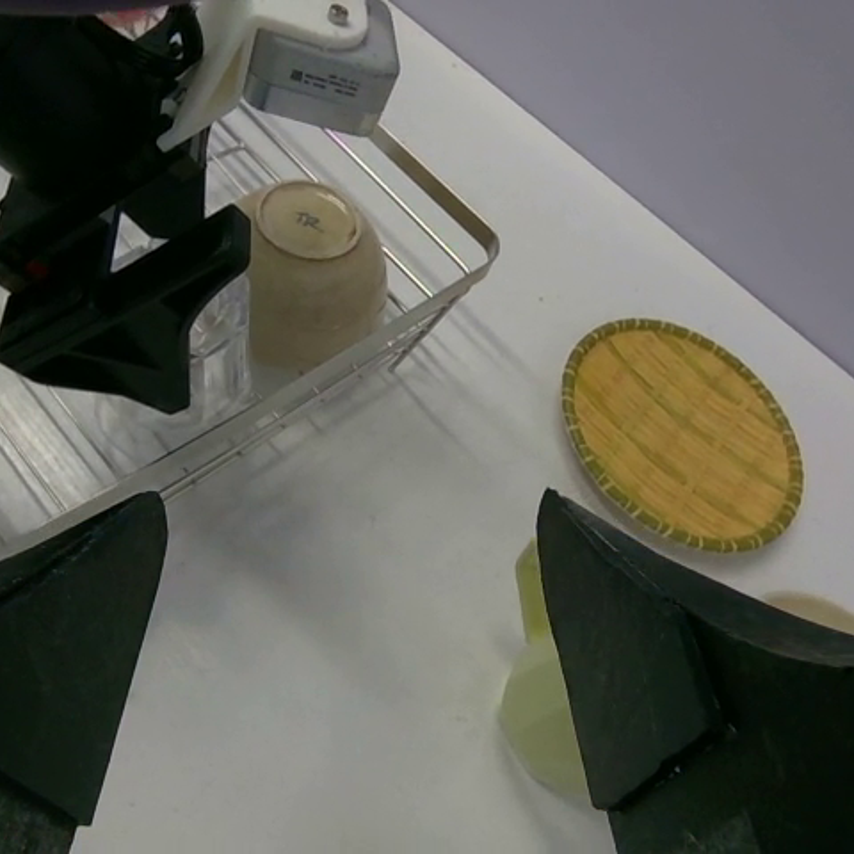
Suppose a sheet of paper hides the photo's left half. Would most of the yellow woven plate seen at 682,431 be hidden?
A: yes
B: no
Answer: B: no
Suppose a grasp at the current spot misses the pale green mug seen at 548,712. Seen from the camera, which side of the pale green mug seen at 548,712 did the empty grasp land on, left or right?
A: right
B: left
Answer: B: left
